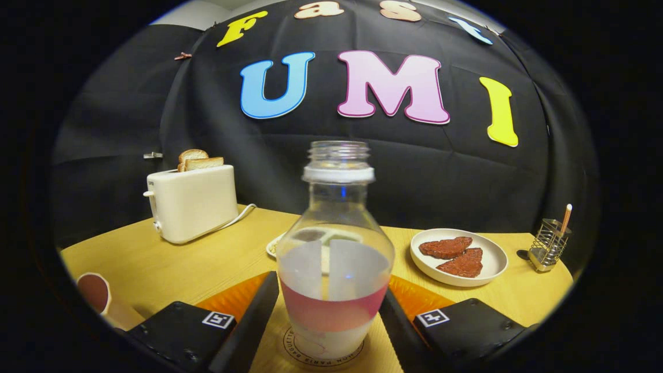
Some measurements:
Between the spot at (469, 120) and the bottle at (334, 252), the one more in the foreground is the bottle at (334, 252).
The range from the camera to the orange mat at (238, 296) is 9.1 centimeters.
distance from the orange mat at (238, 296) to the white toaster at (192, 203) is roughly 30.7 centimeters
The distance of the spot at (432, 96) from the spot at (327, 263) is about 59.4 centimeters.
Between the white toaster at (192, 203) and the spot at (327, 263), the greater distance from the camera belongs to the white toaster at (192, 203).
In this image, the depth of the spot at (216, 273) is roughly 21.9 centimeters.
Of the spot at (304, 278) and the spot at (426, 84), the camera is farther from the spot at (426, 84).
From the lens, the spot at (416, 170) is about 49.8 centimeters away.
